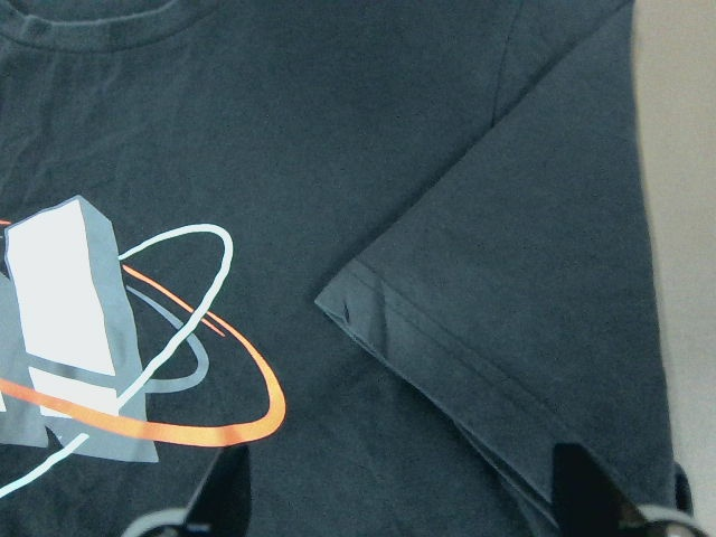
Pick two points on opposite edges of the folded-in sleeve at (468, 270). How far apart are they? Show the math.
Real size: about 12.8 cm
Edge pixels: (326, 284), (650, 254)
Size in the image = sqrt((650 - 326)^2 + (284 - 254)^2) = 325 px
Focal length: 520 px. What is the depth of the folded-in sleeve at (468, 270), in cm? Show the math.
Depth = focal length * real size / size in the image = 520 * 12.8 / 325 = 20.5 cm
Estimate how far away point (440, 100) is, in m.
0.237
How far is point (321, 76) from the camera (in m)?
0.245
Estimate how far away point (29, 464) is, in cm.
21.6
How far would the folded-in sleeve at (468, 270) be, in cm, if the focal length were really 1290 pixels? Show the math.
Depth = focal length * real size / size in the image = 1290 * 12.8 / 325 = 50.8 cm
